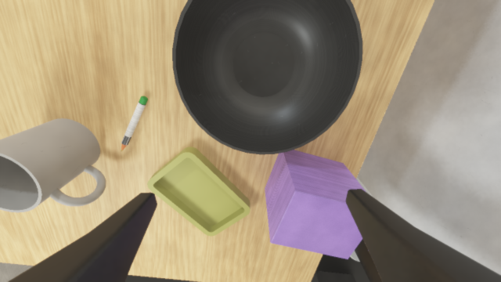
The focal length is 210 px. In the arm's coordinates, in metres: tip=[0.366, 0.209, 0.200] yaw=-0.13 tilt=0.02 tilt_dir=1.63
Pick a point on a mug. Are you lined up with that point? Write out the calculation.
Mug: pixel (47, 164)
Spot straight below the gripper: (250, 103)
Offset right in the image: about -0.206 m
Offset up in the image: about -0.043 m
Image right, in the arm's axes = (cos(yaw), sin(yaw)) = (cos(-0.13), sin(-0.13)) = (0.992, -0.130)
Image up, in the arm's axes = (-sin(yaw), cos(yaw)) = (0.130, 0.992)
Move = offset right * image right + offset up * image up = -0.206 * (0.992, -0.130) + (-0.043) * (0.130, 0.992) = (-0.210, -0.016) m
New position = tip + move = (0.366, 0.209) + (-0.210, -0.016) = (0.156, 0.193) m
Distance to move = sqrt((-0.210)^2 + (-0.016)^2) = 0.211 m
Lined up (within 0.02 m)? 0.211 >= 0.02, so no
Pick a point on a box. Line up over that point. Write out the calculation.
Box: pixel (311, 204)
Spot straight below the gripper: (250, 103)
Offset right in the image: about 0.058 m
Offset up in the image: about -0.078 m
Image right, in the arm's axes = (cos(yaw), sin(yaw)) = (cos(-0.13), sin(-0.13)) = (0.992, -0.130)
Image up, in the arm's axes = (-sin(yaw), cos(yaw)) = (0.130, 0.992)
Move = offset right * image right + offset up * image up = 0.058 * (0.992, -0.130) + (-0.078) * (0.130, 0.992) = (0.047, -0.085) m
New position = tip + move = (0.366, 0.209) + (0.047, -0.085) = (0.413, 0.124) m
Distance to move = sqrt(0.047^2 + (-0.085)^2) = 0.097 m
Already lined up (within 0.02 m)? 0.097 >= 0.02, so no
